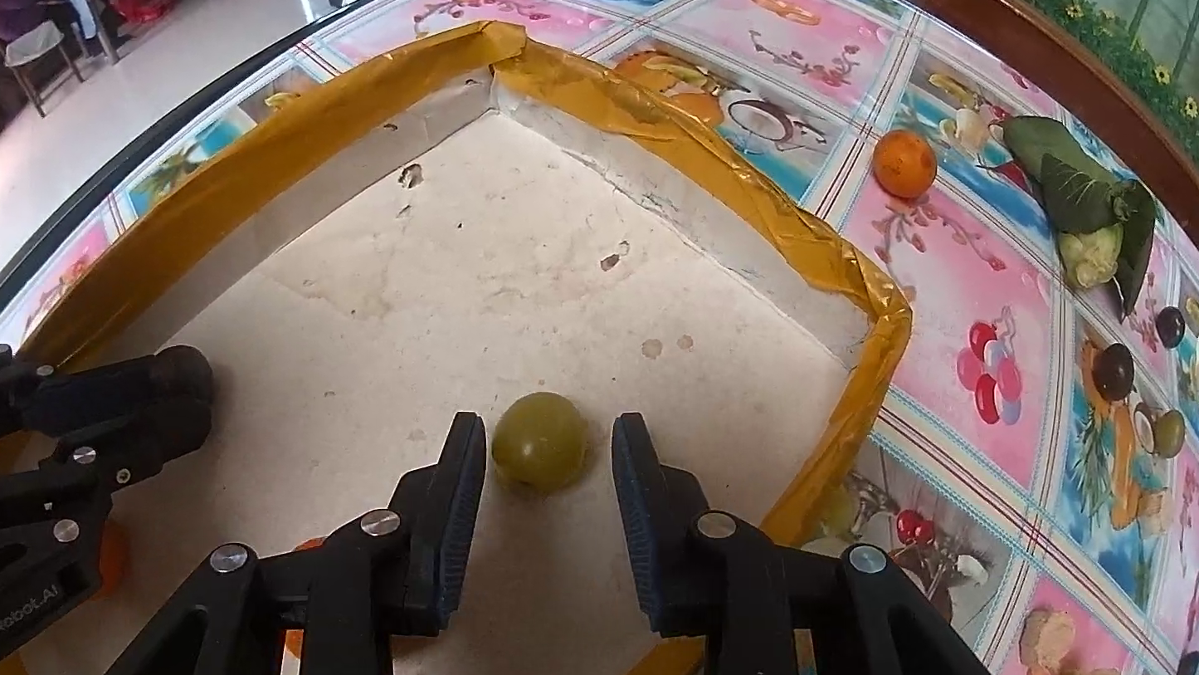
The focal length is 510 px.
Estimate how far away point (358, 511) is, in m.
0.128
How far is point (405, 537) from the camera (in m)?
0.074
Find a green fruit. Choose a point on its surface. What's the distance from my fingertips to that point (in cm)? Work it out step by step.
Where the fingertips would meet: pixel (548, 436), depth: about 12.9 cm
Green fruit: pixel (541, 432), depth: about 11.6 cm
Ahead = object depth - fingertip depth = 11.6 - 12.9 = -1.3 cm
Right of the fingertips: about -0.2 cm
Down from the fingertips: about -0.5 cm
Straight-line distance = sqrt(ahead^2 + right^2 + down^2) = sqrt((-1.3)^2 + (-0.2)^2 + (-0.5)^2) = 1.4 cm
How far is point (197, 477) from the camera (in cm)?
13.0
